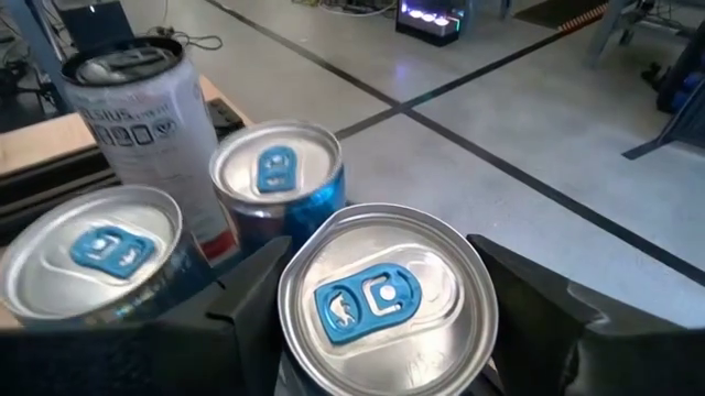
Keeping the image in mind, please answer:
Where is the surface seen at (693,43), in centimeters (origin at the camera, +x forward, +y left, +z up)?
(186.9, -180.5, 82.5)

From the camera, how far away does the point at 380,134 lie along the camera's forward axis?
6.041 feet

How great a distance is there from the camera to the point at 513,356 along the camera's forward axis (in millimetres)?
84

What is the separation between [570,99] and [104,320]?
2496mm

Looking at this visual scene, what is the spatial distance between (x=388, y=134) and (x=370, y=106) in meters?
0.311

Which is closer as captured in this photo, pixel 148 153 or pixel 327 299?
pixel 327 299

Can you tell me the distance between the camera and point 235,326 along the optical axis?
6.2 cm

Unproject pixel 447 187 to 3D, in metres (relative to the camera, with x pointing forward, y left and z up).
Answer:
(1.544, -0.414, 0.050)

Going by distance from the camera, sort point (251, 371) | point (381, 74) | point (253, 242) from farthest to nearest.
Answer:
point (381, 74) > point (253, 242) > point (251, 371)

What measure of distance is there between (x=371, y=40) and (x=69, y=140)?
2739 mm

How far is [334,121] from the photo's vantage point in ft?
6.393

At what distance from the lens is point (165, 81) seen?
16.5 cm

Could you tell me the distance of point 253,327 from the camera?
71 millimetres

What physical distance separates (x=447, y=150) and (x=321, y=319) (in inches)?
68.51

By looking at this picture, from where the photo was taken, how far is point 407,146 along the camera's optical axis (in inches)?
69.47

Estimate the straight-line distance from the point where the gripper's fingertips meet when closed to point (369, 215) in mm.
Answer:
18

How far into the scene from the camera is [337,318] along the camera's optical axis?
0.273 feet

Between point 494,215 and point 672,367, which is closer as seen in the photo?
point 672,367

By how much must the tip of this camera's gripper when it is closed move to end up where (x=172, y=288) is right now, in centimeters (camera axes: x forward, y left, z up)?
(0.1, 6.7, -0.9)

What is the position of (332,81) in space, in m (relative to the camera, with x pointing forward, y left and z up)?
(2.286, 0.130, 0.755)

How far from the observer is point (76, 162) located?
0.342m

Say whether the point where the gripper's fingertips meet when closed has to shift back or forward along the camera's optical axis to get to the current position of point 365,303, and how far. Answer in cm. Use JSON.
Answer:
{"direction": "back", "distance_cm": 2.6}

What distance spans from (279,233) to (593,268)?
142.4 cm

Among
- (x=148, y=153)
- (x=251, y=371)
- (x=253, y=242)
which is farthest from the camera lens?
(x=148, y=153)

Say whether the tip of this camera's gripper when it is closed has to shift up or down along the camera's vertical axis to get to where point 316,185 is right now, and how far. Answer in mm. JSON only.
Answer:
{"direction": "up", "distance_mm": 24}

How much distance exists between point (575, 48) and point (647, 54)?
460 millimetres

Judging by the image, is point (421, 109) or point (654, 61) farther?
point (654, 61)
